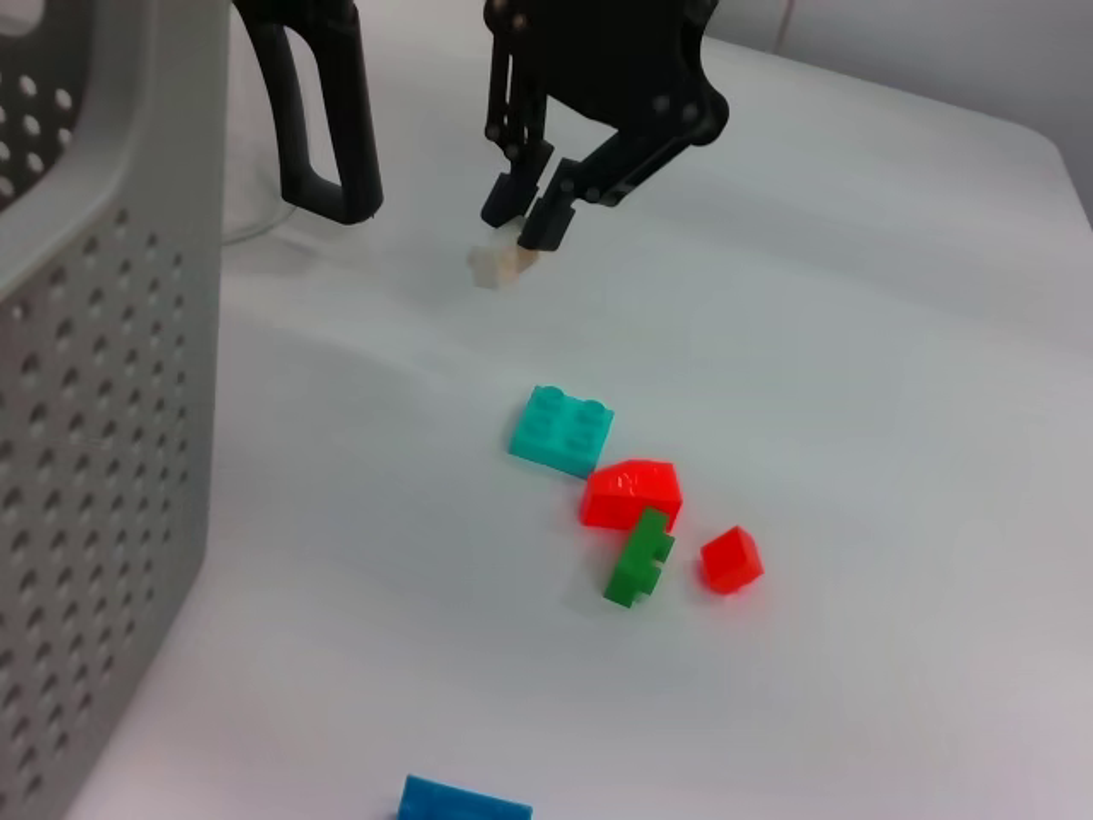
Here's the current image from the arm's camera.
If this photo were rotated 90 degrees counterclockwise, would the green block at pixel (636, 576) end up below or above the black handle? above
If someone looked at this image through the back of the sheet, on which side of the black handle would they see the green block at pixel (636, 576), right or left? left
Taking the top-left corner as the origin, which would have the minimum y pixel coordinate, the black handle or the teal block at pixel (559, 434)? the black handle
